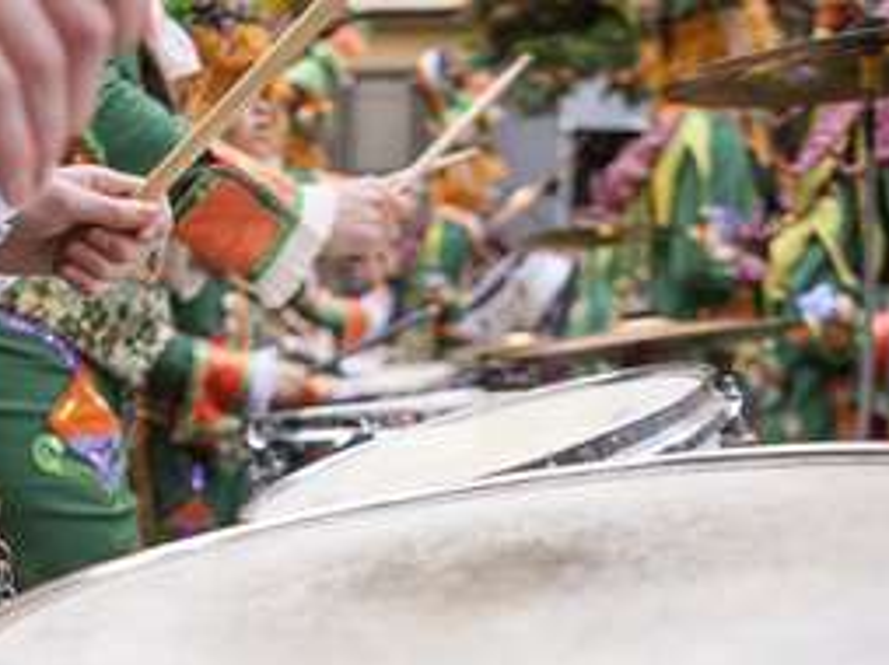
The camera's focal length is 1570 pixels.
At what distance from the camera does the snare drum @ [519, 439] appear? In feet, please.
3.5 feet
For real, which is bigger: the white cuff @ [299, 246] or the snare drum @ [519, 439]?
the snare drum
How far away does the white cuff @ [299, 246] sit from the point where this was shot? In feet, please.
4.5 feet
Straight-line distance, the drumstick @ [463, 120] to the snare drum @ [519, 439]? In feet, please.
2.1 feet
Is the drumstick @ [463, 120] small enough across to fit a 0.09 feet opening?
yes
